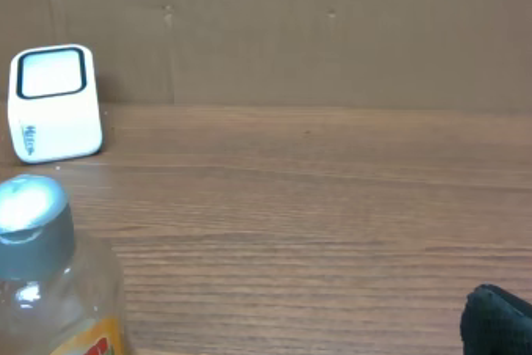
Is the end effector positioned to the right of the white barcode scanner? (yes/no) yes
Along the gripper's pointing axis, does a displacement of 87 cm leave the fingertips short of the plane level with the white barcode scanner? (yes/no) no
